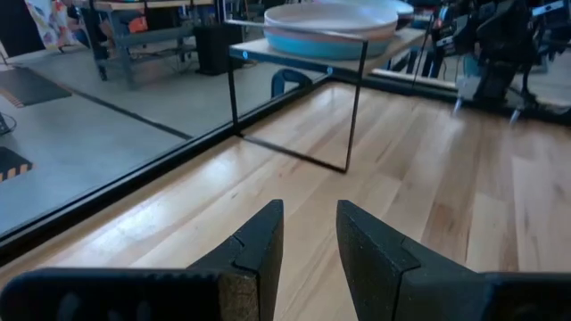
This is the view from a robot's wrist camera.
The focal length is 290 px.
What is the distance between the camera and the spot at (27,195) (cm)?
163.7 cm, roughly.
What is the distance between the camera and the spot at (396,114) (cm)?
59.2 cm, roughly.
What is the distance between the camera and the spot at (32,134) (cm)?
224.9 cm, roughly.
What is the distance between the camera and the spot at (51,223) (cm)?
28.9 cm, roughly.
